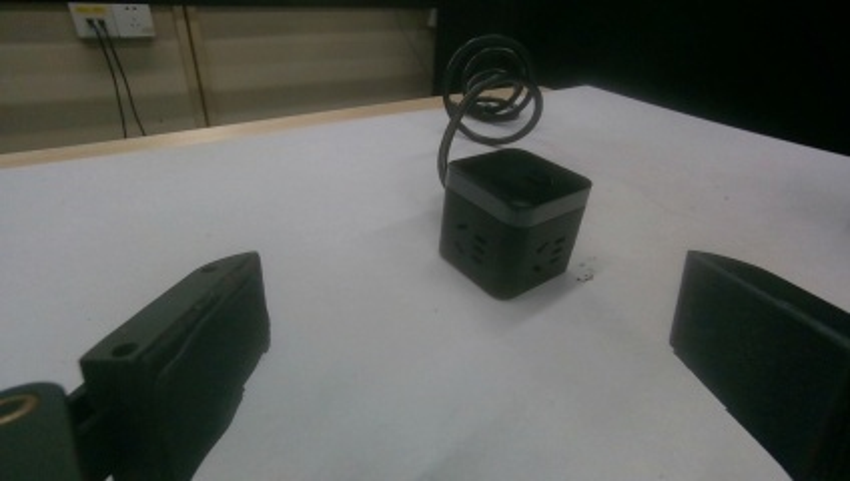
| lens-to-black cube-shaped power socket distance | 20.1 centimetres. |
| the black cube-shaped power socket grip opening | 7.3 centimetres. |
